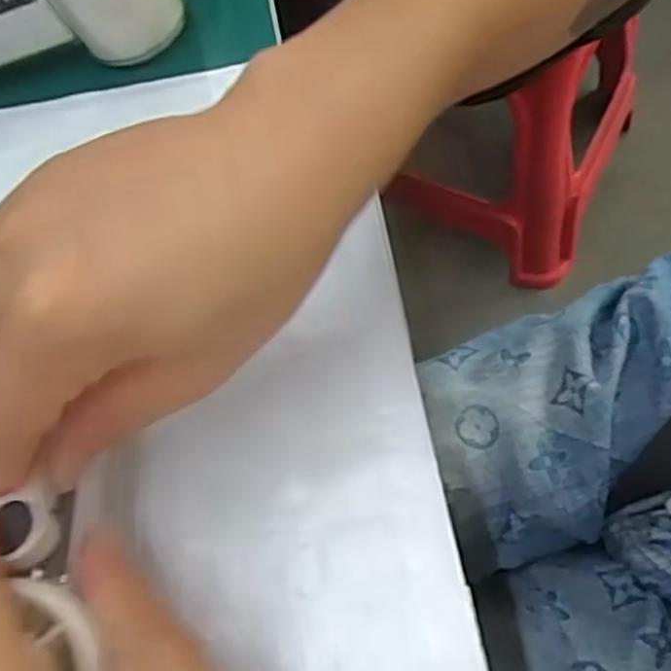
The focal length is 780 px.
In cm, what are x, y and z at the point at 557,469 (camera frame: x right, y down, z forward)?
(10.7, 6.4, 38.7)

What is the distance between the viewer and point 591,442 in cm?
38.3

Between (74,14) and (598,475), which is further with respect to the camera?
(598,475)

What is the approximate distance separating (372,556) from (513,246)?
82.4cm

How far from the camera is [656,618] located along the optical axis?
0.38 m

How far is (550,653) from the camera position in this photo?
0.39 metres

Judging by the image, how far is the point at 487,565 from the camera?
0.40 meters

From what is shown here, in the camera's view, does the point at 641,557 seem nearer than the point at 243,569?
No

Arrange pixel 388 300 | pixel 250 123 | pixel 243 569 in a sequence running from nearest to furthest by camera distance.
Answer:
1. pixel 250 123
2. pixel 243 569
3. pixel 388 300

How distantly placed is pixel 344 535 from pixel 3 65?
0.878 feet

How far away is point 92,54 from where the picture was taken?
357 mm

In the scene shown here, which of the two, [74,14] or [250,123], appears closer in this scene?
[250,123]

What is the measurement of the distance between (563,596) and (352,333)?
0.652 ft

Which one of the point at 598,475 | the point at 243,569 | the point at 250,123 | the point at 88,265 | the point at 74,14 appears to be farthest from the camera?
the point at 598,475

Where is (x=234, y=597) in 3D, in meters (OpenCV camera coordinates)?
(-0.032, 0.083, 0.256)

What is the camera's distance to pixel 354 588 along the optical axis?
0.26m

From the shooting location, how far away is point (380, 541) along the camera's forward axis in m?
0.26

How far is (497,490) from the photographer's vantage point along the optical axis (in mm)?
390

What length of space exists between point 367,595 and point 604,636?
0.18 metres

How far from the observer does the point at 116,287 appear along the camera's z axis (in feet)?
0.58

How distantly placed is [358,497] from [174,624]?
0.272 ft

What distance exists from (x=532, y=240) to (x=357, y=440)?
31.69 inches

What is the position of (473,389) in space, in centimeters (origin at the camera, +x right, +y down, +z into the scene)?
(7.0, 2.7, 40.2)
